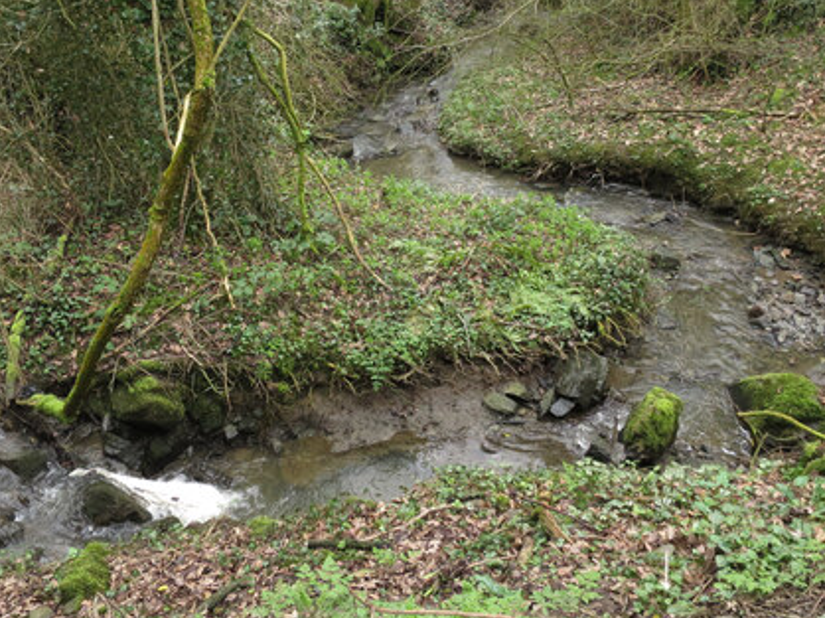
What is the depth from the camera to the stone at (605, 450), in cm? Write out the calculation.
Edges: (587, 446), (622, 457)
Physical span across the line of sight ≈ 33.5 cm
Apparent span = √((622 - 587)² + (457 - 446)²) = 37 px
Focal length ≈ 700 px
Distance from the camera = focal length × physical span / apparent span = 700 × 33.5 / 37 = 633.8 cm
